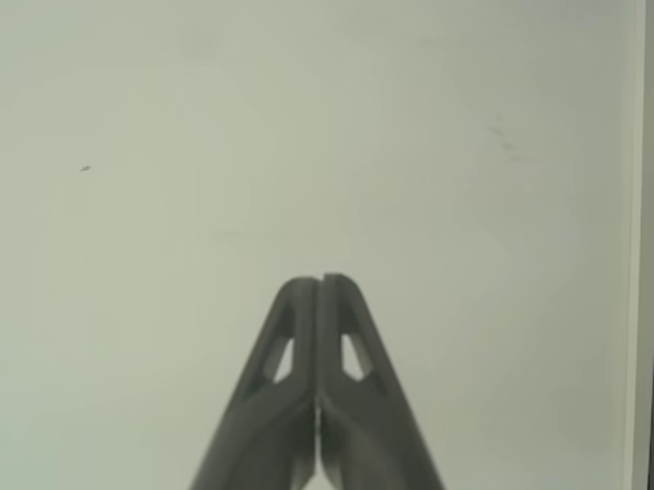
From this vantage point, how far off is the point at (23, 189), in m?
Looks like 0.357 meters.
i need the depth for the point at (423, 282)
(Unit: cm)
Maybe 42.1 centimeters.
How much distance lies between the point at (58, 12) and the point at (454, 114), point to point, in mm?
Looks like 230 millimeters.
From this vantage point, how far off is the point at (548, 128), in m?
About 0.438 meters.
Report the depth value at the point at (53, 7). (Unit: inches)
Somewhere near 14.0 inches.
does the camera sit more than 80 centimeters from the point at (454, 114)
nope
